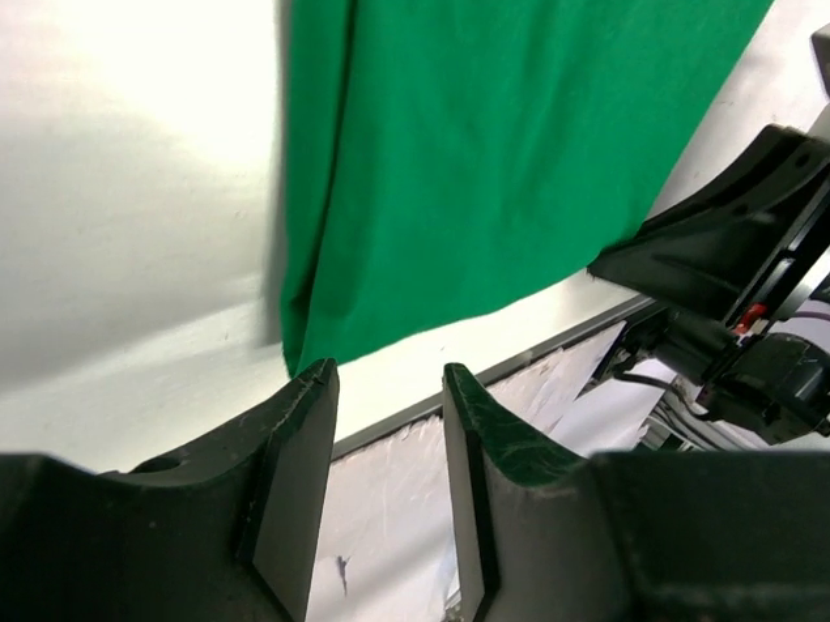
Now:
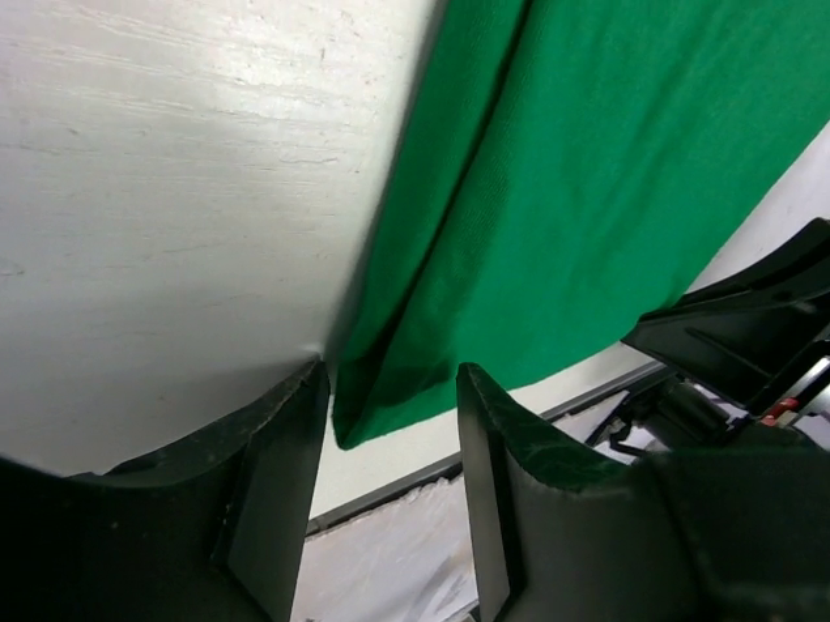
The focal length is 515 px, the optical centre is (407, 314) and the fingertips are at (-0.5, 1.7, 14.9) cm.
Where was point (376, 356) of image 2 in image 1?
[304, 297]
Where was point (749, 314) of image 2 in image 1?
[712, 232]
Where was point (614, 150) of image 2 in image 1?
[503, 81]
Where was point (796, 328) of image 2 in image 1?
[760, 240]
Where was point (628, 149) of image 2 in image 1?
[517, 78]
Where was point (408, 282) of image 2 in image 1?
[316, 230]
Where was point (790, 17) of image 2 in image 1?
out of view
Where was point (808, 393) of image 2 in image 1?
[775, 297]
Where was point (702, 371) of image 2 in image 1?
[677, 295]
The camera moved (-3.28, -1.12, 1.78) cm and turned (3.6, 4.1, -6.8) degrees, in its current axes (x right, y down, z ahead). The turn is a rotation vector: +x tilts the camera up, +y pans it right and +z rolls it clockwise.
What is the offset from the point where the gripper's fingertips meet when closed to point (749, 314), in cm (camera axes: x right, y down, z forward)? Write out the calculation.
Same point in image 1: (712, 232)
Lens distortion: small
Without the rotation = (712, 232) rotated by (-3.6, -4.1, 6.8) degrees = (668, 300)
Shift in x = 668 − 749 = -81 px
Pixels from centre = 668 − 407 = 261 px
Depth = (focal length × move right − pixels from centre × move ahead) ÷ shift = (515 × (-3.28) − 261 × 1.78) ÷ (-81) = (-1689.2 − 464.58) ÷ (-81) = -2153.78 ÷ (-81) = 26.6 cm
Right of the camera ≈ 17.9 cm
Down from the camera ≈ 0.0 cm
Offset = (right, down, depth) − fingertips = (17.9, 0.0, 26.6) − (-0.5, 1.7, 14.9) = (18.4, -1.7, 11.7) cm
Between the fingers? no
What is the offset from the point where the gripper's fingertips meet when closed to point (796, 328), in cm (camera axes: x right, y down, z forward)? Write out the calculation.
Same point in image 1: (760, 240)
Lens distortion: small
Without the rotation = (760, 240) rotated by (-3.6, -4.1, 6.8) degrees = (711, 313)
Shift in x = 711 − 796 = -85 px
Pixels from centre = 711 − 407 = 304 px
Depth = (focal length × move right − pixels from centre × move ahead) ÷ shift = (515 × (-3.28) − 304 × 1.78) ÷ (-85) = (-1689.2 − 541.12) ÷ (-85) = -2230.32 ÷ (-85) = 26.2 cm
Right of the camera ≈ 20.1 cm
Down from the camera ≈ 0.7 cm
Offset = (right, down, depth) − fingertips = (20.1, 0.7, 26.2) − (-0.5, 1.7, 14.9) = (20.6, -1.0, 11.3) cm
Between the fingers? no
